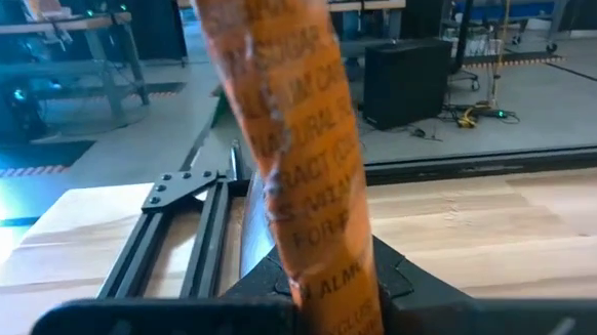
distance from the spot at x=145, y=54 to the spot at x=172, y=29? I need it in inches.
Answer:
18.7 in.
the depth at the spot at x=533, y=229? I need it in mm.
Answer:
280 mm.
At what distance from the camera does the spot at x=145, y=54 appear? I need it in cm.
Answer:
414.8 cm.
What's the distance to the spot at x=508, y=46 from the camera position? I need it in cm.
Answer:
382.8 cm.
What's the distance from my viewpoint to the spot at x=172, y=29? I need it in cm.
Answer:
415.9 cm.
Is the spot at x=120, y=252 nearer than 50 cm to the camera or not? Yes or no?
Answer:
Yes.
